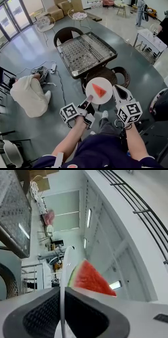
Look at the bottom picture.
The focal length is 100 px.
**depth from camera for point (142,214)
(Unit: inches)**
Roughly 97.4 in.

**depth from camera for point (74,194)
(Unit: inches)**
Roughly 173.6 in.

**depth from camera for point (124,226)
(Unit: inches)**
Roughly 82.1 in.

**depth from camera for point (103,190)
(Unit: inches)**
Roughly 103.1 in.

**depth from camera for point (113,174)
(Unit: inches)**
Roughly 130.7 in.

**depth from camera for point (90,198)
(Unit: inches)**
Roughly 165.9 in.

